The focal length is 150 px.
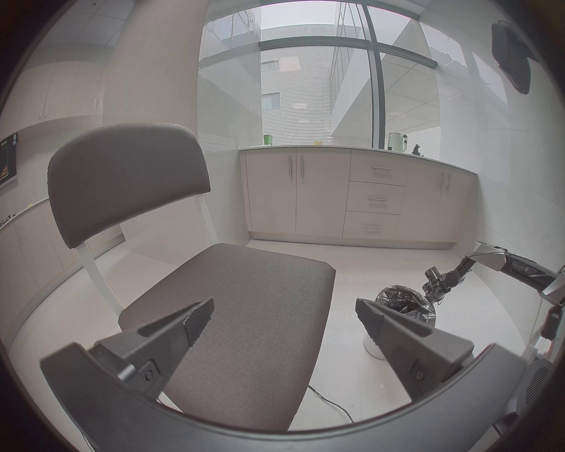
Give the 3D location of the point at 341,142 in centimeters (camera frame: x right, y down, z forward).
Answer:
(58.8, -82.3, 133.7)

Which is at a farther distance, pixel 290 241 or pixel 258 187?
pixel 290 241

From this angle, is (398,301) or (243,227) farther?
(243,227)

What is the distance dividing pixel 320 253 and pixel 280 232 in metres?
0.368

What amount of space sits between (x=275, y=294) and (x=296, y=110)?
5.518ft

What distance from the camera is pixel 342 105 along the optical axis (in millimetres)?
1184

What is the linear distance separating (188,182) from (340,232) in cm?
108.1

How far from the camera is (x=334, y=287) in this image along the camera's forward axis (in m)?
0.838

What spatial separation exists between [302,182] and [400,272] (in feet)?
3.168

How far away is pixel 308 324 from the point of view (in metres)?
0.208

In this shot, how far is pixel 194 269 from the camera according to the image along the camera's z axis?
332 millimetres

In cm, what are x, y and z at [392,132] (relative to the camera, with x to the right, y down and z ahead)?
(101.3, -85.4, 106.2)

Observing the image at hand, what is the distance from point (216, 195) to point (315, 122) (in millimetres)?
1234

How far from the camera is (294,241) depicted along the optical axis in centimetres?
131.6

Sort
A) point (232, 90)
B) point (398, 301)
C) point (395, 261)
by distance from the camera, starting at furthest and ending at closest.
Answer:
point (395, 261) > point (232, 90) > point (398, 301)

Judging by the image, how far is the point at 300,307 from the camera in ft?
0.772

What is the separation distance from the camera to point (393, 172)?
89.0 centimetres

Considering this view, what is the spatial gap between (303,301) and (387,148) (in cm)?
160.7

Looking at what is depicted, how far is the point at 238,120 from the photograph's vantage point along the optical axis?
0.929 meters

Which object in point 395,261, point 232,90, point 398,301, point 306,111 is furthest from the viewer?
point 306,111

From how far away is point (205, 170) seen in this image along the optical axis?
395 mm

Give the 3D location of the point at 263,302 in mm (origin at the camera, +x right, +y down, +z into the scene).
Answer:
(-32, 132, 247)
